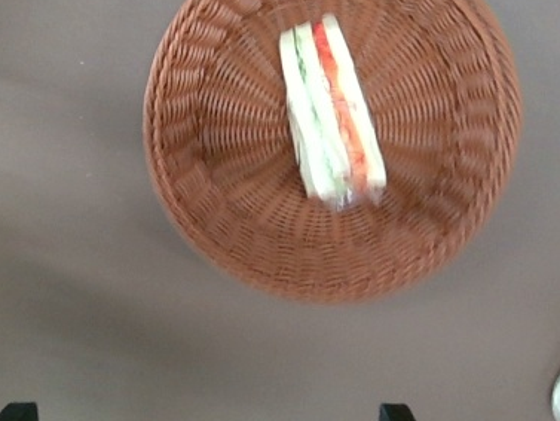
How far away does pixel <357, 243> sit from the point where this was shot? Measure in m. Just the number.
0.525
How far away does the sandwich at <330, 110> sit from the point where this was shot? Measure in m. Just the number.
0.415
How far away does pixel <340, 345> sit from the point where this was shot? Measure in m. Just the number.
0.573
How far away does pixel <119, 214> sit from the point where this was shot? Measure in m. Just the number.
0.540
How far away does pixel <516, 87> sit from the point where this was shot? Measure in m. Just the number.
0.439
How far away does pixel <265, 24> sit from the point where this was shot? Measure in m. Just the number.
0.476
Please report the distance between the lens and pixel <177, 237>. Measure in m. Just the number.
0.545
